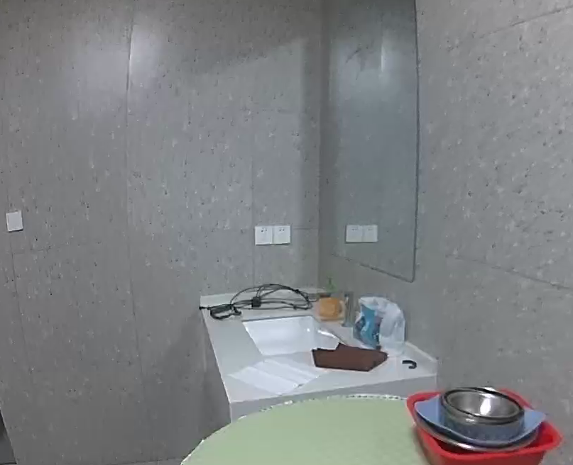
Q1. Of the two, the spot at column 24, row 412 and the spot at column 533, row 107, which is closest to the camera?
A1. The spot at column 533, row 107

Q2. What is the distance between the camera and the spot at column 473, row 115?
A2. 0.90 m

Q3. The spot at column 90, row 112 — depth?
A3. 1.82 m

